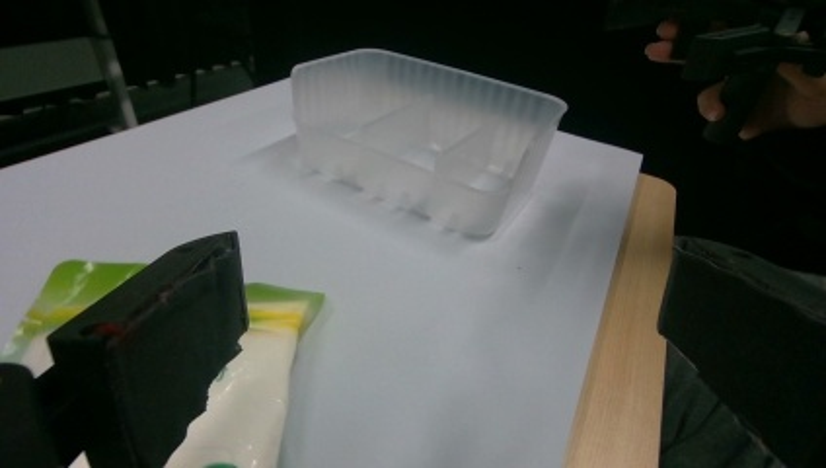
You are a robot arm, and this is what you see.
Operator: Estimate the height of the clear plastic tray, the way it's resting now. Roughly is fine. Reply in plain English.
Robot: It stands 86 mm high.
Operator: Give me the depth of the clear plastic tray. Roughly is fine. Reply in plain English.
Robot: Depth: 367 mm.
